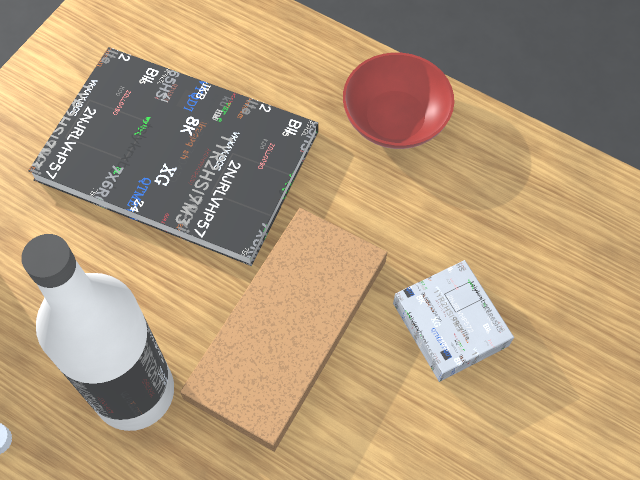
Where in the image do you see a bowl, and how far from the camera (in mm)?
[398,100], 967 mm

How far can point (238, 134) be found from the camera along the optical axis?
929 mm

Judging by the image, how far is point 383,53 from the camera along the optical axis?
3.277 ft

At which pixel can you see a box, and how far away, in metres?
[284, 328], 0.829 metres

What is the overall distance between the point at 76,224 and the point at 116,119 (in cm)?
12.0

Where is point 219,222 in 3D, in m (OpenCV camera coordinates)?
(-0.099, -0.017, 0.884)

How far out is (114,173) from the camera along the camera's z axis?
90.8 cm

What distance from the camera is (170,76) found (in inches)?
37.79

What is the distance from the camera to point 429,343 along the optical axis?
824 mm

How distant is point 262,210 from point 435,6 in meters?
1.200

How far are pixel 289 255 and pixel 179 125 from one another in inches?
7.57

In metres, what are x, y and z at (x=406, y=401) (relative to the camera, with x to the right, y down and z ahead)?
(0.080, 0.150, 0.828)

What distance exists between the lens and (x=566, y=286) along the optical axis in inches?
34.58

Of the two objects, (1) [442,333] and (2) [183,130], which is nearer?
(1) [442,333]

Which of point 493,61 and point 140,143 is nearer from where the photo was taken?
point 140,143

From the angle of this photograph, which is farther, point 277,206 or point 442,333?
point 277,206

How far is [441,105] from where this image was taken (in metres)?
0.948

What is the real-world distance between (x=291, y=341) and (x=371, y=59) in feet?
1.059

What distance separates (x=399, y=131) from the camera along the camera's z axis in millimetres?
950
